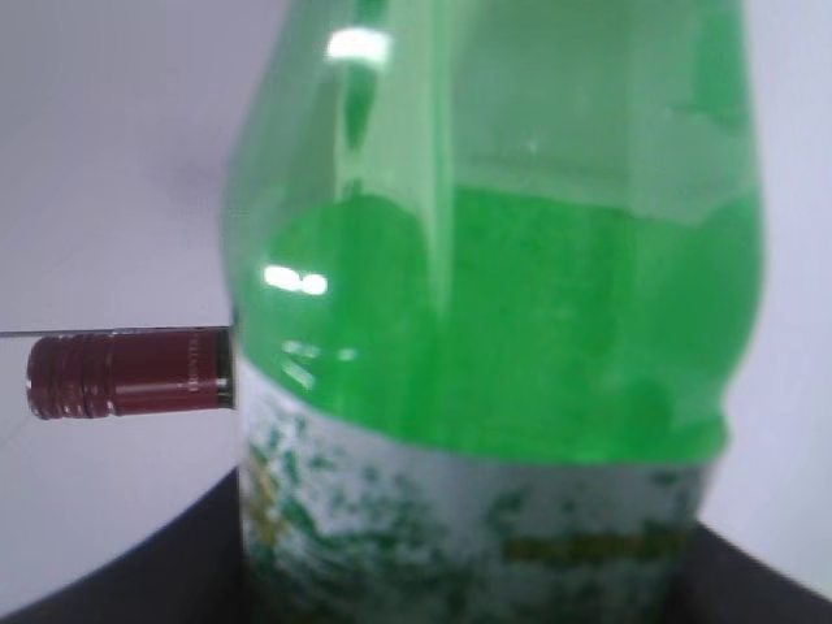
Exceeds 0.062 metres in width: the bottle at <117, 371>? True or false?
False.
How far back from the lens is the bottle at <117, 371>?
0.207 metres.
